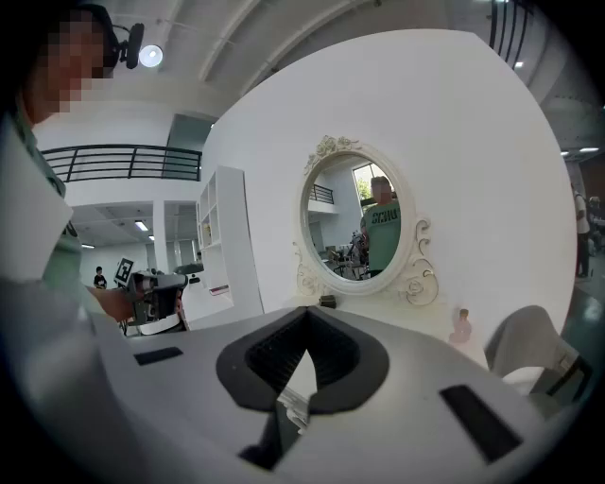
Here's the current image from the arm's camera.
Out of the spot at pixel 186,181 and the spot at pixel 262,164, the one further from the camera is the spot at pixel 186,181.
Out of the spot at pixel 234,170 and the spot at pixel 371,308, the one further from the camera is the spot at pixel 234,170.
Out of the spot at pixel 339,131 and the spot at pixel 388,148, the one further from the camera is the spot at pixel 339,131.
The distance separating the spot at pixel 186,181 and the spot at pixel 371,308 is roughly 401.2 centimetres.
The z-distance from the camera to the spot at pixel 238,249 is 110.1 centimetres.
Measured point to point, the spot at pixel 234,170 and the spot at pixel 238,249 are 72.9 centimetres apart.
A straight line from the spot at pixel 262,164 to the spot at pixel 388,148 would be 89.1 centimetres long.
